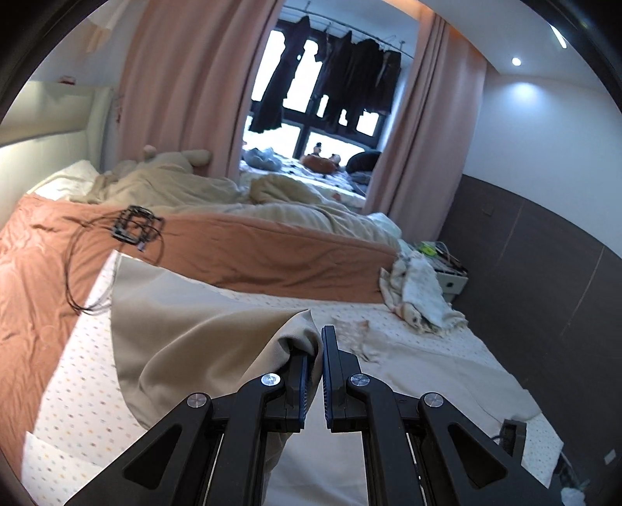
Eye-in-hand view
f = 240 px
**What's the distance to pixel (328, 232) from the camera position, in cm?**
Approximately 78.5 cm.

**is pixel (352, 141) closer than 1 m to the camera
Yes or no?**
no

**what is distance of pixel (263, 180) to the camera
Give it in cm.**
98.3 cm or so.

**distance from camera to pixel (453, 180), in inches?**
It's 61.9 in away.

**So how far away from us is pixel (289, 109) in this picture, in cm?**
Somewhere near 187.3 cm.

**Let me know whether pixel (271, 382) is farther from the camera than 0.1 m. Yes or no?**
no

